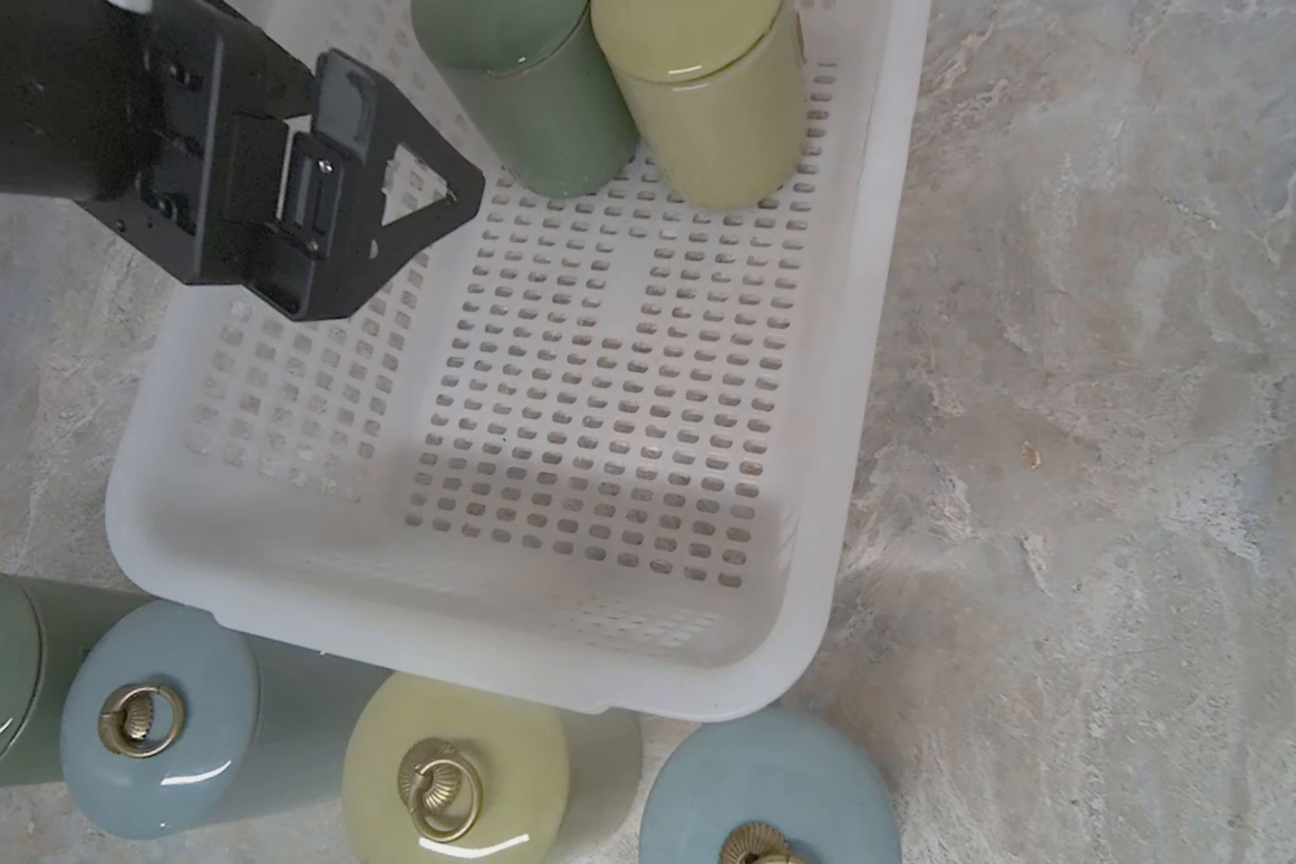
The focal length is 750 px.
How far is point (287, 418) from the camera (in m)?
0.33
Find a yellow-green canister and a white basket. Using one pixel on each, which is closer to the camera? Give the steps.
Yellow-green canister: pixel (690, 6), depth ≈ 28.7 cm
White basket: pixel (512, 484), depth ≈ 36.4 cm
Compare the depths: 28.7 < 36.4
Answer: yellow-green canister
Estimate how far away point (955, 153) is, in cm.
36.3
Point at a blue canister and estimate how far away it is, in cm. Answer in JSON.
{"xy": [773, 851], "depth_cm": 21.5}
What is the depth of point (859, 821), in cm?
21.8
